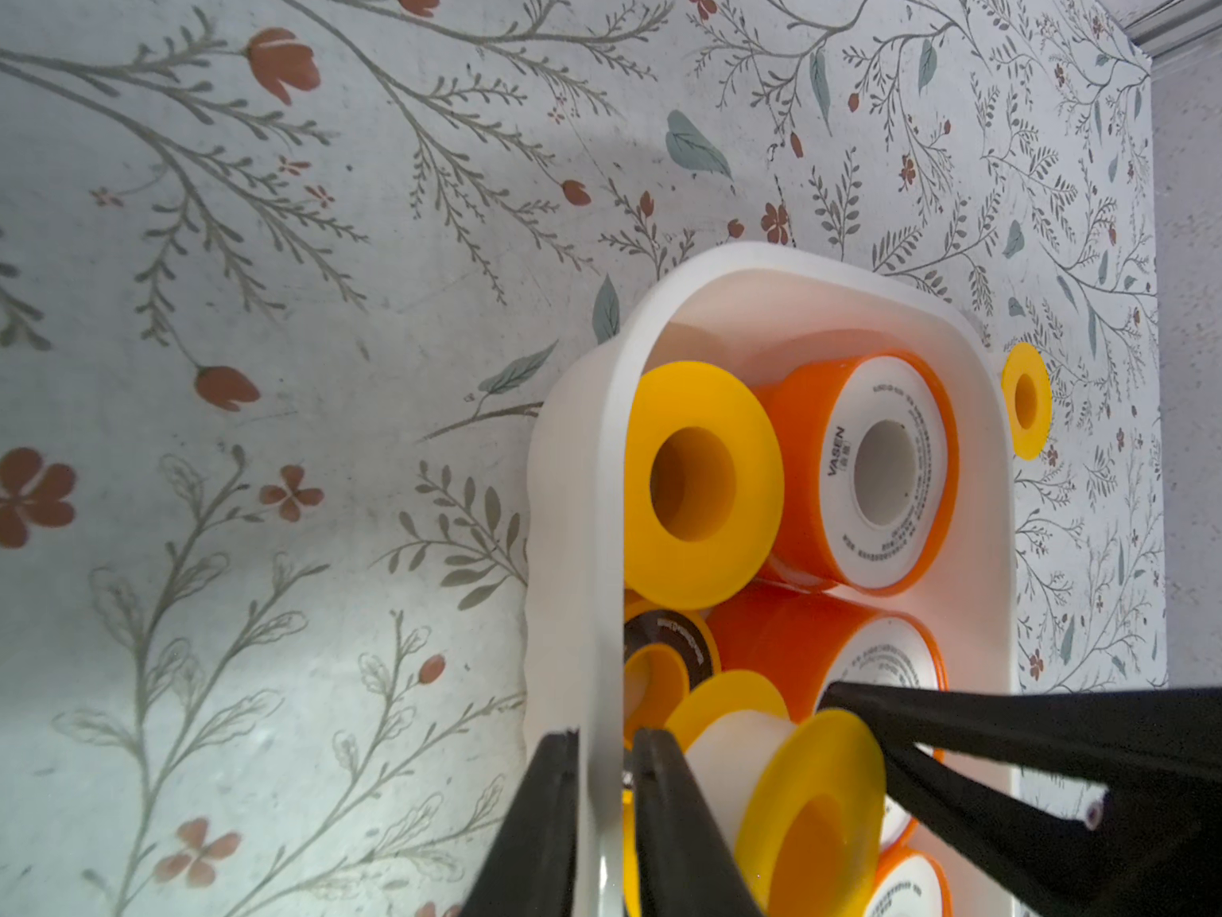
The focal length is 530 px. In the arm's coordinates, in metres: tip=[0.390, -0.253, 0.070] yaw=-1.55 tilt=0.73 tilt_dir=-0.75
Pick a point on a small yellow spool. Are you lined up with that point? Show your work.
Small yellow spool: at (812, 812)
Going straight down, the gripper lands at: (494, 651)
Error right in the picture ≈ 0.041 m
Error up in the picture ≈ -0.018 m
Picture right, in the arm's axes = (cos(yaw), sin(yaw)) = (cos(-1.55), sin(-1.55)) = (0.021, -1.000)
Picture up, in the arm's axes = (-sin(yaw), cos(yaw)) = (1.000, 0.021)
Move = error right * picture right + error up * picture up = 0.041 * (0.021, -1.000) + (-0.018) * (1.000, 0.021) = (-0.017, -0.041) m
New position = tip + move = (0.390, -0.253) + (-0.017, -0.041) = (0.373, -0.294) m
Distance to move = sqrt((-0.017)^2 + (-0.041)^2) = 0.044 m
Lined up (within 0.02 m)? 0.044 >= 0.02, so no
